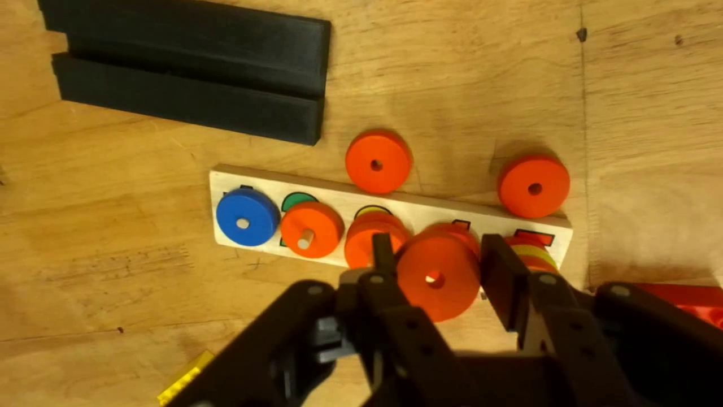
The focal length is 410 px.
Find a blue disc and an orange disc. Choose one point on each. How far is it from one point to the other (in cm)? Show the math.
Blue disc: pixel (248, 216), depth ≈ 24.8 cm
Orange disc: pixel (312, 228), depth ≈ 24.2 cm
Difference in the image plane ≈ 4.0 cm
Depth difference = 24.8 - 24.2 = 0.6 cm
Straight-line distance = √(difference in the image plane² + depth difference²) = √(4.0² + 0.6²) = 4.0 cm
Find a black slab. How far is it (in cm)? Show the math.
Location: (192, 68)
Opposite edges: (67, 44), (325, 84)
Size in pixels = √((325 - 67)² + (84 - 44)²) = 261 px
True size ≈ 14.8 cm
Distance from the camera = focal length × true size / size in pixels = 410 × 14.8 / 261 = 23.2 cm
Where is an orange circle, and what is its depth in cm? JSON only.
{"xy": [437, 282], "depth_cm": 17.0}
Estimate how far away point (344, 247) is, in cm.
23.6
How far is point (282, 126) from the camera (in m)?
0.23
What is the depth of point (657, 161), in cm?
21.7
